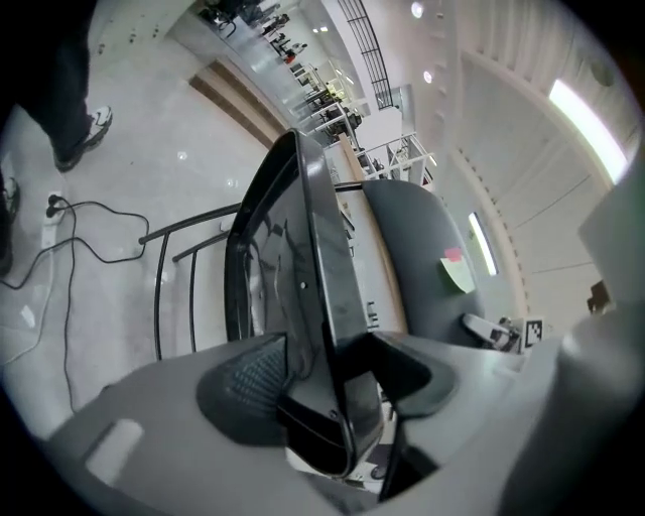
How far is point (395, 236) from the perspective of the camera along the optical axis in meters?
0.310

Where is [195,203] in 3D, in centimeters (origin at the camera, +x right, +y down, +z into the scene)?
(-67.6, -28.1, 60.6)

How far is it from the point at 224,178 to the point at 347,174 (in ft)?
2.858

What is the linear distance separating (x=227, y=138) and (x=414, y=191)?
1.354m

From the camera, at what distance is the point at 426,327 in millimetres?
258

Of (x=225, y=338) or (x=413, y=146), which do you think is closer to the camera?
(x=225, y=338)

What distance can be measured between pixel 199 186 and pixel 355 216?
34.12 inches

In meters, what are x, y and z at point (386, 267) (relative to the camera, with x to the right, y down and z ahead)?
(0.127, 0.021, 0.312)

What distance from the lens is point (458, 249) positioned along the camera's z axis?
26.7 cm

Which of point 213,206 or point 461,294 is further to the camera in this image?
point 213,206

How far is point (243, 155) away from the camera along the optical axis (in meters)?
1.001

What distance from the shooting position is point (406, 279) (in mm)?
290

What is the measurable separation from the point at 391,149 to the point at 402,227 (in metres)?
2.752

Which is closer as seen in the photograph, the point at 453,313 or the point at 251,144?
the point at 453,313

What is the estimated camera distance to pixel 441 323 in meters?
0.247

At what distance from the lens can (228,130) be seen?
34.30 inches

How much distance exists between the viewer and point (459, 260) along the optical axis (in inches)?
10.21
